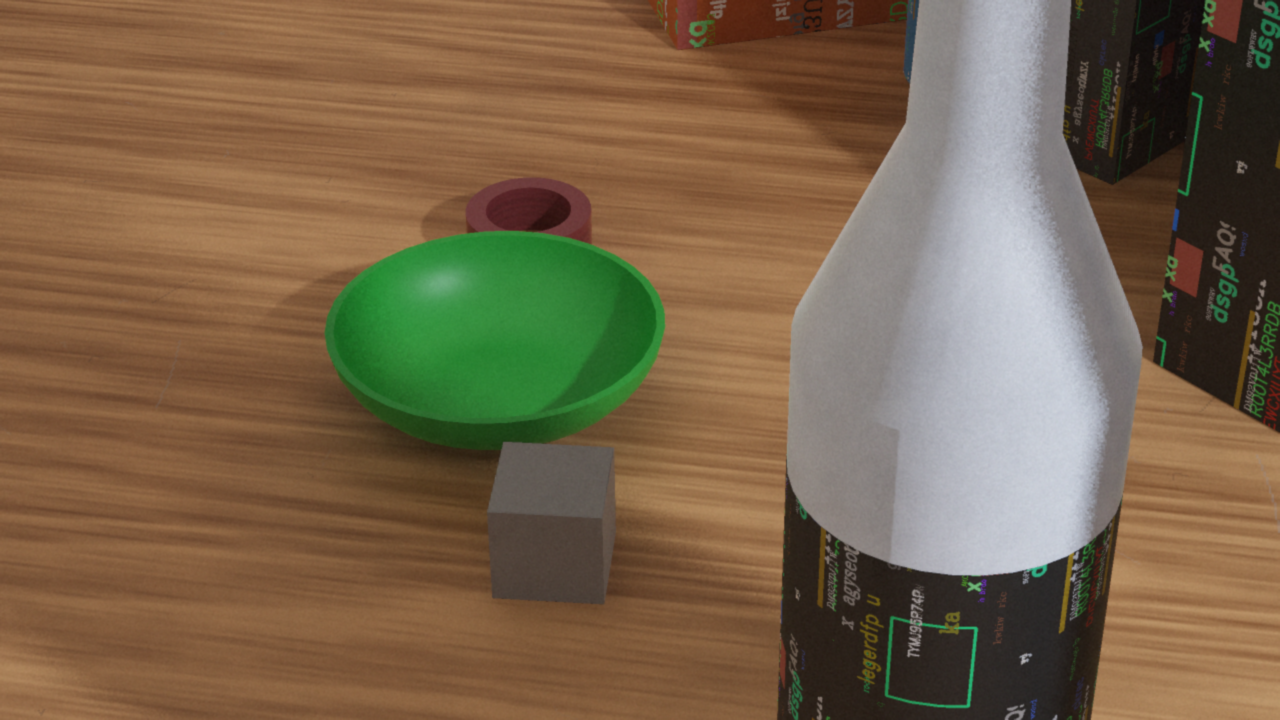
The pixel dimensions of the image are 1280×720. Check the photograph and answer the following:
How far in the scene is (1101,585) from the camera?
522 mm

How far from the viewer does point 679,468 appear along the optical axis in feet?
2.532

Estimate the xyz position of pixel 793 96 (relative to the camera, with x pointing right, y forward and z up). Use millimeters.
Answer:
(65, 978, 111)

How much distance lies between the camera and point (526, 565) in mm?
710

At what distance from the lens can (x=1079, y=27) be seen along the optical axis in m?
0.895

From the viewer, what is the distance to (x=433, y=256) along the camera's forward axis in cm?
83.0

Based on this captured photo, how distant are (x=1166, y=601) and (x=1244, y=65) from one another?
171mm

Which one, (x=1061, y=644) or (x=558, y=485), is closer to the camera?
(x=1061, y=644)

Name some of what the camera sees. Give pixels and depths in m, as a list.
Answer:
- bowl (495, 337): 0.828 m

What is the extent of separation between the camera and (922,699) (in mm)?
520

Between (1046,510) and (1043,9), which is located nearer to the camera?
(1043,9)

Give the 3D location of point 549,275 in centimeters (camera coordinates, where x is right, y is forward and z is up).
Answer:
(-3.2, 83.4, 3.0)

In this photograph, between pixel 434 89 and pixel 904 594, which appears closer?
pixel 904 594

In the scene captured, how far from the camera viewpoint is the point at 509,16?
1.040 m

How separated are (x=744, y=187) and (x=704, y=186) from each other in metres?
0.016

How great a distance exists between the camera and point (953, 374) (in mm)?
474

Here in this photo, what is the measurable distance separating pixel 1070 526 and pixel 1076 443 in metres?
0.023

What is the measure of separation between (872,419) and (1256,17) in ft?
0.999
